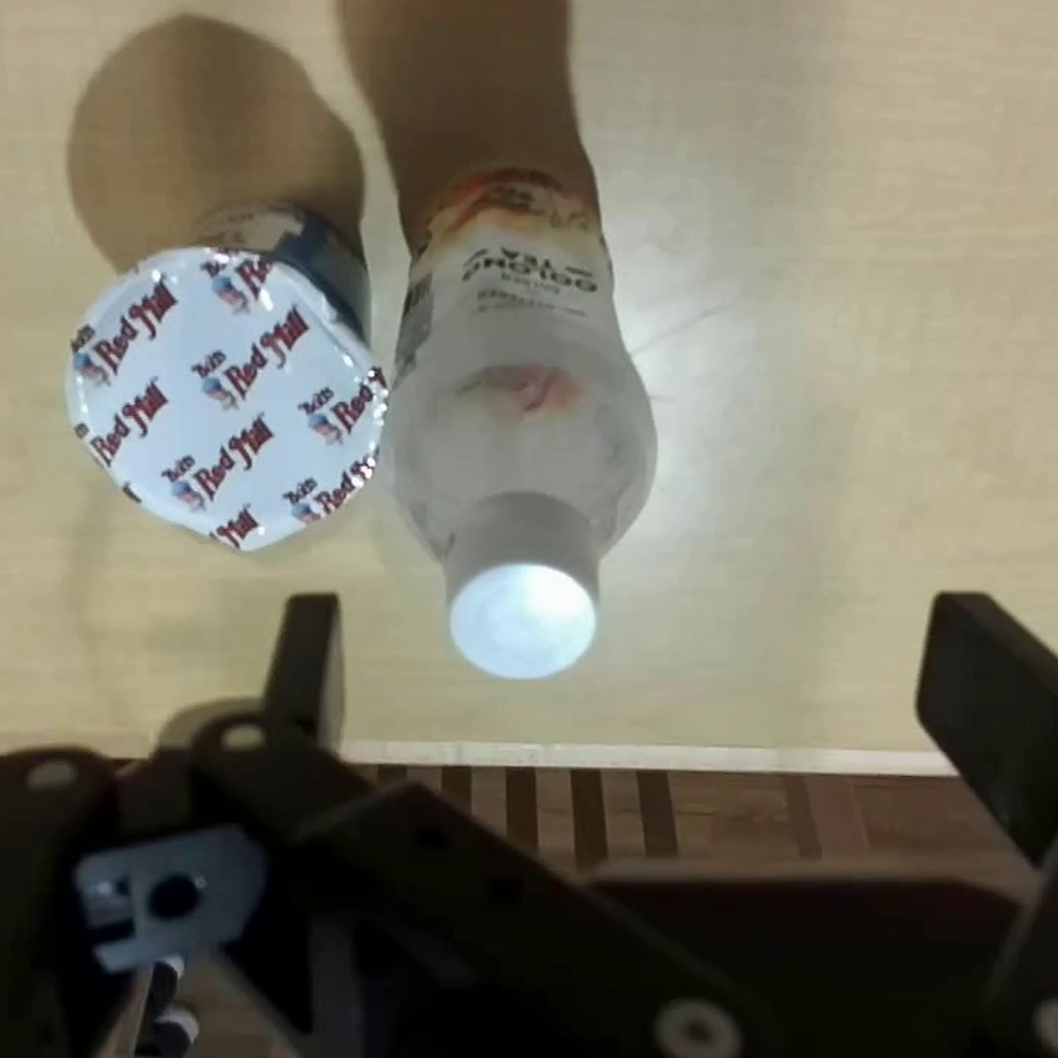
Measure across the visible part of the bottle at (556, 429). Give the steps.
Real span ≈ 6.3 cm
Opposite edges: (388, 402), (655, 445)
Span in the image = √((655 − 388)² + (445 − 402)²) = 270 px
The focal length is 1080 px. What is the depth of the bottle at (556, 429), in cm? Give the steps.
Distance = focal length × real span / span in the image = 1080 × 6.3 / 270 = 25.2 cm
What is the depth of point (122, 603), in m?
0.476
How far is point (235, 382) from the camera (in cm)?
32.1
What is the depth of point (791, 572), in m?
0.458
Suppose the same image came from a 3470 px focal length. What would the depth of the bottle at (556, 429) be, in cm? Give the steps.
Distance = focal length × real span / span in the image = 3470 × 6.3 / 270 = 81.0 cm
